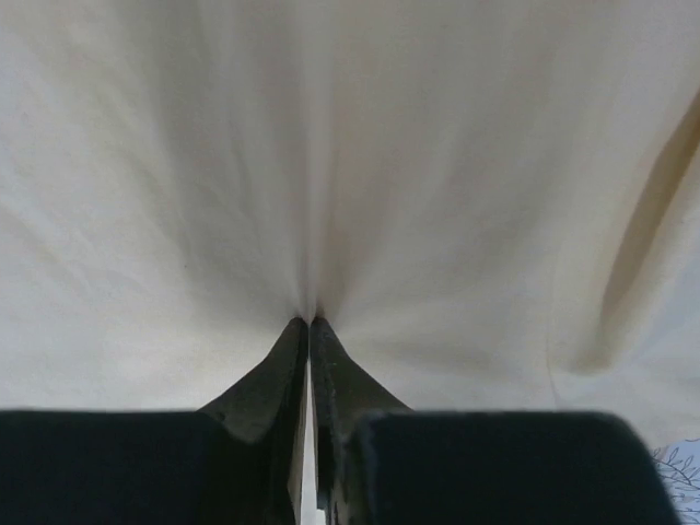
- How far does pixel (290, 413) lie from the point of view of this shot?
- I'd estimate 7.7 centimeters.
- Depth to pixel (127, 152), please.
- Depth: 11.5 centimeters.
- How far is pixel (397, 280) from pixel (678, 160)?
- Best guess: 7.3 centimeters.
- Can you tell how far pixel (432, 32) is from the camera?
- Roughly 10.1 centimeters.
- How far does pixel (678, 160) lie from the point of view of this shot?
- That's 11.7 centimeters.
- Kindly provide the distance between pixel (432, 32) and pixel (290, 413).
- Close to 8.2 centimeters.
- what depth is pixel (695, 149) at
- Pixel (695, 149) sits about 11.6 centimeters away.
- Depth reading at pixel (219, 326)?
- Somewhere near 14.8 centimeters.
